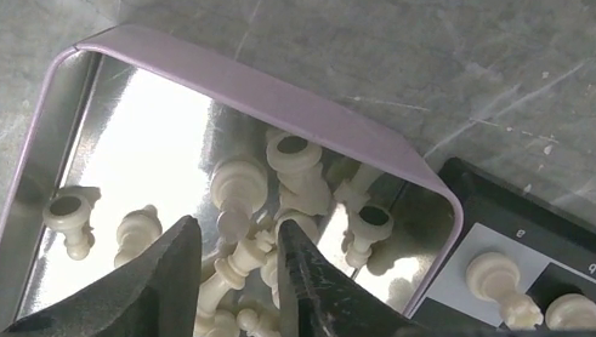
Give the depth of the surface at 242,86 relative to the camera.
5.6 inches
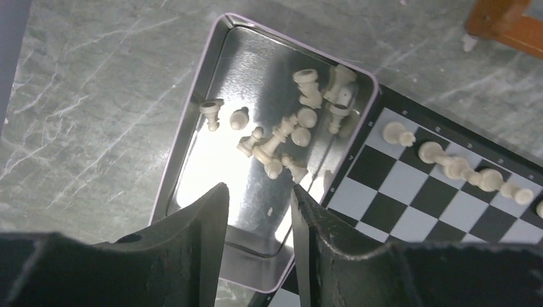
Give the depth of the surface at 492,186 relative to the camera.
8.7 inches
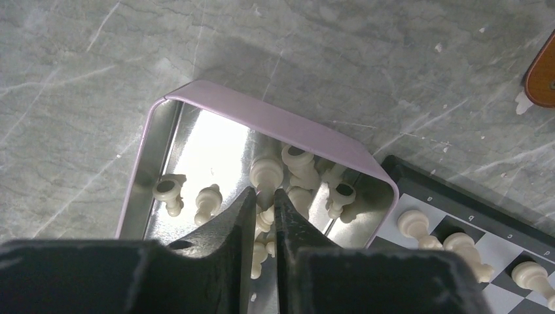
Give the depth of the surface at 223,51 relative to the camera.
5.9 inches
